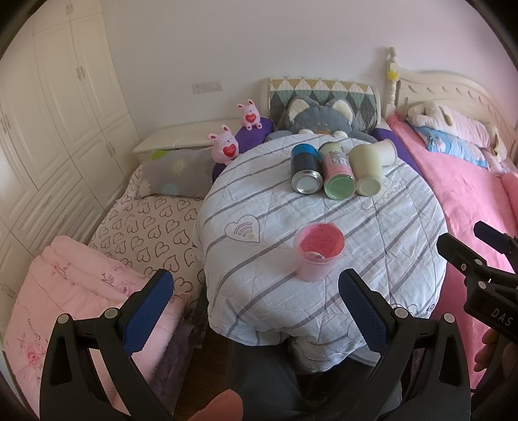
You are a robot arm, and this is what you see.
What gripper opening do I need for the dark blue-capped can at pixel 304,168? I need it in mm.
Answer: It measures about 60 millimeters.
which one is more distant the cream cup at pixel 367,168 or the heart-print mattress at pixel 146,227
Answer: The heart-print mattress.
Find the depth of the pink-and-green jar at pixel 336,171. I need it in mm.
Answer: That's 351 millimeters.
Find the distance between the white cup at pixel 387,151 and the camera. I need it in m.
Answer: The camera is 0.40 meters from the white cup at pixel 387,151.
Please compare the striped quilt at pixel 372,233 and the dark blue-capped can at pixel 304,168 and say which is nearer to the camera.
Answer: The closer one is the striped quilt.
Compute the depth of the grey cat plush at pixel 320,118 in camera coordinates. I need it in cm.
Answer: I'd say 93 centimeters.
